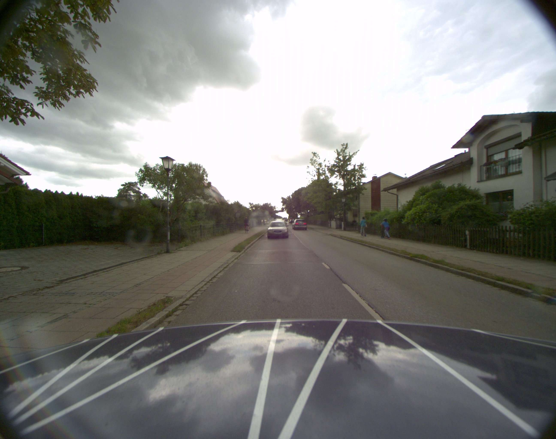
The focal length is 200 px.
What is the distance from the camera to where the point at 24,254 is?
760 cm

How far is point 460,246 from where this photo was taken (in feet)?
28.0

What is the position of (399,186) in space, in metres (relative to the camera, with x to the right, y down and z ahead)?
(11.59, -3.42, 18.81)

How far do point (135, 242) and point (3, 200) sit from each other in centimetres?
502

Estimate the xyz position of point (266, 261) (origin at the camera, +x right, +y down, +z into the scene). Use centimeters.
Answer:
(-52, 159, 777)

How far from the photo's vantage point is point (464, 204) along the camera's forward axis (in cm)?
912

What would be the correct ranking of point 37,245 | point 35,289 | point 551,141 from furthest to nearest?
point 37,245, point 551,141, point 35,289

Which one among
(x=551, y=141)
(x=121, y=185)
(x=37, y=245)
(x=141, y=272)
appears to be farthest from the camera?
(x=121, y=185)

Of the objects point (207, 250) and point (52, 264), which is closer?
point (52, 264)

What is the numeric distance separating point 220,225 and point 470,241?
17139 millimetres

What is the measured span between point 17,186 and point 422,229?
18.1m

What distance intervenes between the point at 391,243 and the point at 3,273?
15441 millimetres

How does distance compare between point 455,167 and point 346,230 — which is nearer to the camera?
point 455,167

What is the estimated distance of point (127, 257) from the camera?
25.9 feet

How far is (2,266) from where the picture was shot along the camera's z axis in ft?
19.6

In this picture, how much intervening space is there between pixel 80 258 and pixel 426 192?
60.4 feet

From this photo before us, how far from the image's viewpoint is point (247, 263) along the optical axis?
755 centimetres

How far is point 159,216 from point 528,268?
16.1 m

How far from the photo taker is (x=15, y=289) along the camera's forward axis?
14.5ft

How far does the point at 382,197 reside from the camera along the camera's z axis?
3100 centimetres

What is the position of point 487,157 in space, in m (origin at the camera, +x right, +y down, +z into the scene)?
(12.38, -3.83, 11.62)

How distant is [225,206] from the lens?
890 inches

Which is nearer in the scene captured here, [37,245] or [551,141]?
[551,141]
